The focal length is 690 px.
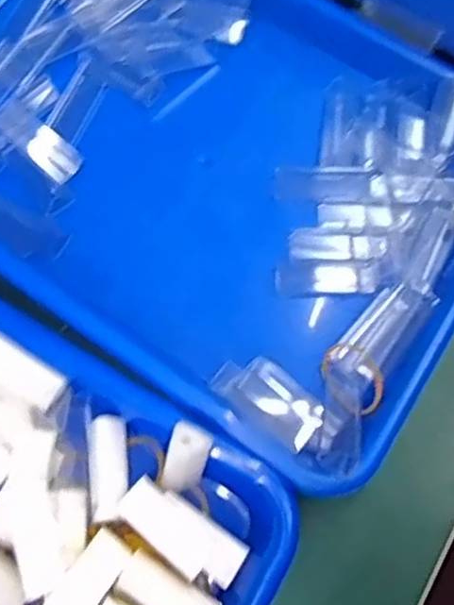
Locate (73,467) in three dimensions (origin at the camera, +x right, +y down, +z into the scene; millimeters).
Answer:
(-74, 78, 340)

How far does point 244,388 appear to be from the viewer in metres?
0.351

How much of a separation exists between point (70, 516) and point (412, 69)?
12.11 inches

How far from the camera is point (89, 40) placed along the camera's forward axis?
0.412 meters

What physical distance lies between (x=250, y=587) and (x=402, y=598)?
0.113 meters

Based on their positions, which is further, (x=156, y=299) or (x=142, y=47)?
(x=142, y=47)

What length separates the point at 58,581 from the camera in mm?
310

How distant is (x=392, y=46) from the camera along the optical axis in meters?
0.403

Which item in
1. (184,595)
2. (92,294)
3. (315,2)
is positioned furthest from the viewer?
(315,2)

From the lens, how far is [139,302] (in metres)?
0.368

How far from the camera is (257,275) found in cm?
38.9

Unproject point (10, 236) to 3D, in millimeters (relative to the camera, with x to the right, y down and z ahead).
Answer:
(-115, -35, 365)

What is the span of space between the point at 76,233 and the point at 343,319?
0.503 feet

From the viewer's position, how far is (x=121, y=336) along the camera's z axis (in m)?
0.349

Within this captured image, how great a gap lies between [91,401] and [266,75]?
0.226m

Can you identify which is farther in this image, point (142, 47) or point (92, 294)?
point (142, 47)

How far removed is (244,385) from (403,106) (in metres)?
0.197

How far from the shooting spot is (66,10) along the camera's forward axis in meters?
0.422

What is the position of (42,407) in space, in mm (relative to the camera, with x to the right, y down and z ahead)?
(-90, 50, 340)

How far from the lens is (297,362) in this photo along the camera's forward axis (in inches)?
14.40

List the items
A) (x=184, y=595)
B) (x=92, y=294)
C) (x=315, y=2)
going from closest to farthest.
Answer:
(x=184, y=595)
(x=92, y=294)
(x=315, y=2)

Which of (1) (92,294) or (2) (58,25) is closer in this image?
(1) (92,294)

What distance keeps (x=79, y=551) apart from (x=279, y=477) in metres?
0.095
